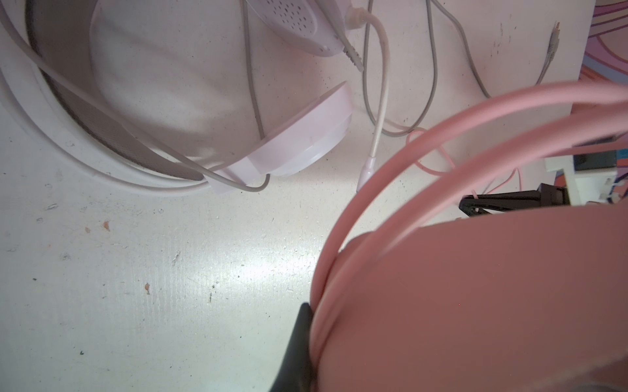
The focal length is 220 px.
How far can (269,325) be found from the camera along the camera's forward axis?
26.6 centimetres

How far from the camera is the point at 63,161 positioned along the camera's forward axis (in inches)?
6.46

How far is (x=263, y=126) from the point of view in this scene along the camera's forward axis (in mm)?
222

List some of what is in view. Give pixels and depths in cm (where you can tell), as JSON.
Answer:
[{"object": "pink earcup", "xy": [476, 305]}, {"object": "white earcup", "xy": [298, 146], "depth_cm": 14.2}]

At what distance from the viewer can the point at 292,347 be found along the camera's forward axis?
0.07 metres

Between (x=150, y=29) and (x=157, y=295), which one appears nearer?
(x=150, y=29)

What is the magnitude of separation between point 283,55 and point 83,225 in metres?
0.22

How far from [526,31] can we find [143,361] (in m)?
0.68

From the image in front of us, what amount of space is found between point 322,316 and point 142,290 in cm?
21.3

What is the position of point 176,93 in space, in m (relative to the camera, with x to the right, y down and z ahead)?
(-0.119, -0.079, 0.187)

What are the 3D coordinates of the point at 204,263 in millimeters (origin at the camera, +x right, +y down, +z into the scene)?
(-112, 67, 222)

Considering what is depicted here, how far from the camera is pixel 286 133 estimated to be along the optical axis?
138mm

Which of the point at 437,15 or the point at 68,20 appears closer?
the point at 68,20

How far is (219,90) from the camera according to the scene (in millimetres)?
200

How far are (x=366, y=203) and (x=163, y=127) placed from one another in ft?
0.64

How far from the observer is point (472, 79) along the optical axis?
336 millimetres

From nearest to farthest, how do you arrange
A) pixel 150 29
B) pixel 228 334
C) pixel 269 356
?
pixel 150 29 < pixel 228 334 < pixel 269 356

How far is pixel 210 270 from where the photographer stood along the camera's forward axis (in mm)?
225
